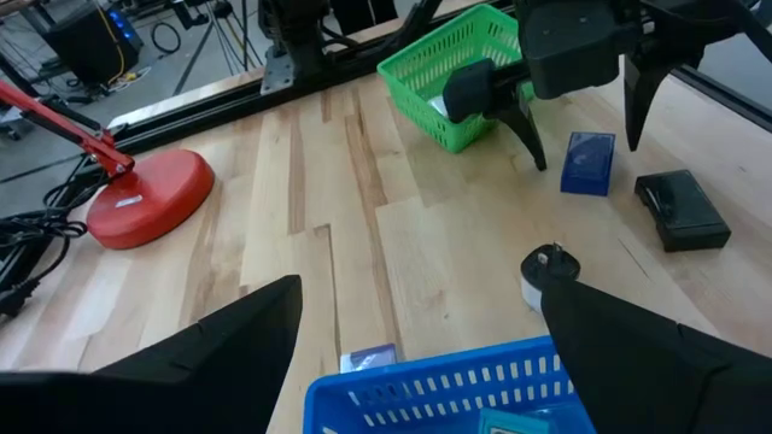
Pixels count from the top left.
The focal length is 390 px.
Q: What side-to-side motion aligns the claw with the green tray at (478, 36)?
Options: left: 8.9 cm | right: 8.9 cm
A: right: 8.9 cm
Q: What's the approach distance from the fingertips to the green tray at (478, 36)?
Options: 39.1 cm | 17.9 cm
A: 39.1 cm
